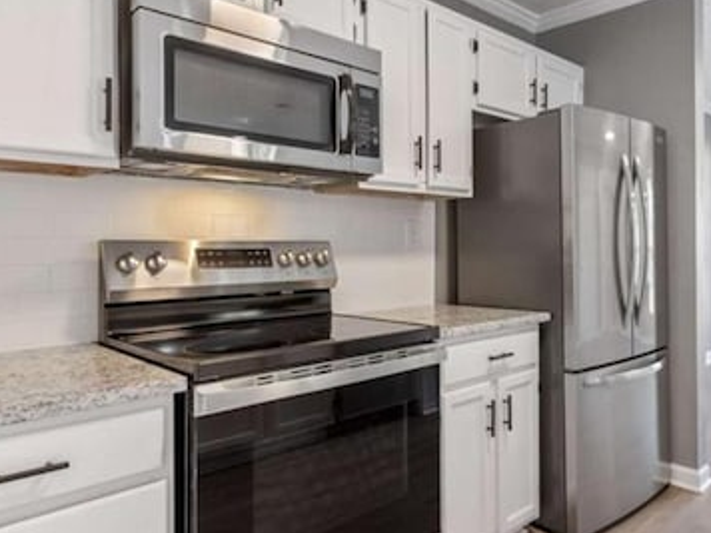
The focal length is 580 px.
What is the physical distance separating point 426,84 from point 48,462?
6.12 ft

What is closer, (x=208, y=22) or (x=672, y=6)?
(x=208, y=22)

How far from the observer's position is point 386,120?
2336 mm

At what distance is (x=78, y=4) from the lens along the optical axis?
168 cm

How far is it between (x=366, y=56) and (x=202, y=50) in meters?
0.61

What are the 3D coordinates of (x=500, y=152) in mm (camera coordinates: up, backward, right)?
(536, -2632, 686)

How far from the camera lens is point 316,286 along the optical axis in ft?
7.89

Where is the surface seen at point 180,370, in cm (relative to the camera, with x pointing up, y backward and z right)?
(-25, -152, -40)

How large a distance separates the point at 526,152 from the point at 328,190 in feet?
2.94

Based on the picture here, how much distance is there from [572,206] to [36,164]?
188 cm

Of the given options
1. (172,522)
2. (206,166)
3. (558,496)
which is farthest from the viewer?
(558,496)

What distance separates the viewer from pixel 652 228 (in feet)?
8.82

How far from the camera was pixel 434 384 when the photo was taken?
199 cm

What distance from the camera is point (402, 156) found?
2398 millimetres

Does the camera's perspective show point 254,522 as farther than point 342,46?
No

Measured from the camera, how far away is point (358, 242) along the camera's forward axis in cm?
264

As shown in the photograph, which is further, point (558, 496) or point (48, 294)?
point (558, 496)

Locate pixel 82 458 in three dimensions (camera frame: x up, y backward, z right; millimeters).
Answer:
(-403, -1385, -561)

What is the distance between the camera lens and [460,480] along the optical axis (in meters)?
2.17

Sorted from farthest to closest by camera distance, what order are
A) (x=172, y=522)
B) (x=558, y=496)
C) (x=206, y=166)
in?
(x=558, y=496), (x=206, y=166), (x=172, y=522)

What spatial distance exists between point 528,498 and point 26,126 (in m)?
2.21

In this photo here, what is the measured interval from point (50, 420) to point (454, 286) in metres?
1.98

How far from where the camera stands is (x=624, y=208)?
2.53m
